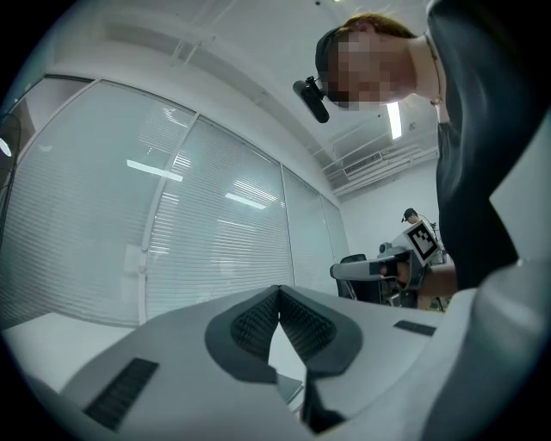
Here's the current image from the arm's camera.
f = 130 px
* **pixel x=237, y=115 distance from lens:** 47 inches
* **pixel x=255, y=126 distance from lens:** 55 inches
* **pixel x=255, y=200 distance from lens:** 42 inches
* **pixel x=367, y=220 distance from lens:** 98 inches
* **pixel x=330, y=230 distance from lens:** 80 inches
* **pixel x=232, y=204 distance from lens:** 35 inches
